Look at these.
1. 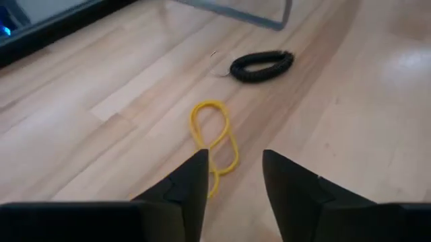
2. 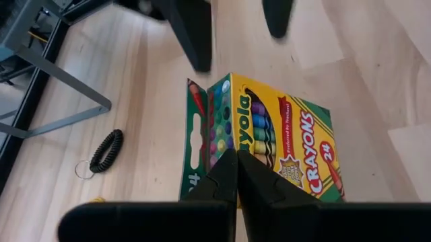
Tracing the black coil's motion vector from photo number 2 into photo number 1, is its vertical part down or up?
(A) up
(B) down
(A)

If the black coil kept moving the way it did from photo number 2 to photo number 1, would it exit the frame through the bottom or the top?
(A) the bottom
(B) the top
(B)

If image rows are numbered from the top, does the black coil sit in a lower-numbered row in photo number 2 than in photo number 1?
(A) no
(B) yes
(A)

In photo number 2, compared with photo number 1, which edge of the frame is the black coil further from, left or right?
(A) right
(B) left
(A)

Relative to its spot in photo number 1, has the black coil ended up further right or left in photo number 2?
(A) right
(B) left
(B)

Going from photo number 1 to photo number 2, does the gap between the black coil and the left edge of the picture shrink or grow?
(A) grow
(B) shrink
(B)

